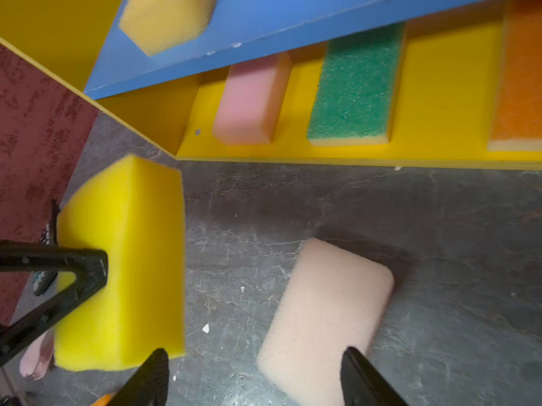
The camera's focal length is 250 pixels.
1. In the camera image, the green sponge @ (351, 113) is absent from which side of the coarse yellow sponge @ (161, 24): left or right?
Left
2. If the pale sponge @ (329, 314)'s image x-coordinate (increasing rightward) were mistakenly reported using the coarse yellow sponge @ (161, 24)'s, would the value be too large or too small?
Too small
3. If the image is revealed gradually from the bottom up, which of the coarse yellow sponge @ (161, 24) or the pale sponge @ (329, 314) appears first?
The pale sponge
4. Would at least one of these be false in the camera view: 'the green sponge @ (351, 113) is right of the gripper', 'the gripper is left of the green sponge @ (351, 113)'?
No
